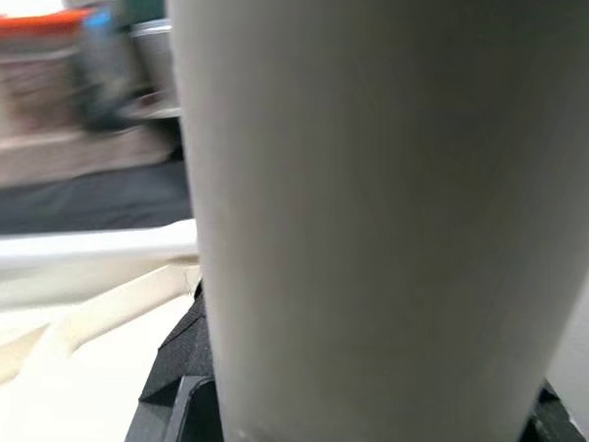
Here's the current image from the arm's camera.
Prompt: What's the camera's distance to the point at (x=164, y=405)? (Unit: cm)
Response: 6.4 cm

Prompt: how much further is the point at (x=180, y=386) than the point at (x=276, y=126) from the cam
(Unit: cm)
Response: 2.0 cm

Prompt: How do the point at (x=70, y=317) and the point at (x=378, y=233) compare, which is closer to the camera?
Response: the point at (x=378, y=233)

